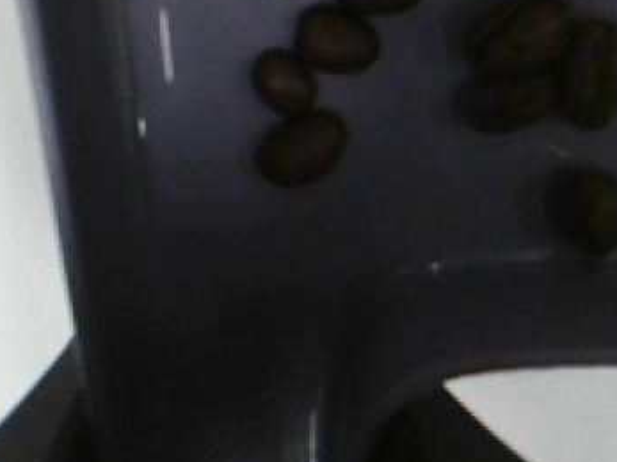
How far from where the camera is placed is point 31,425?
0.090m

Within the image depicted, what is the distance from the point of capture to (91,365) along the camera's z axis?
105mm

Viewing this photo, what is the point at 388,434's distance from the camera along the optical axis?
10.0cm

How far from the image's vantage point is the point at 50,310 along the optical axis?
8.30 inches

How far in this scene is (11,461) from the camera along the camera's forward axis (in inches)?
3.30
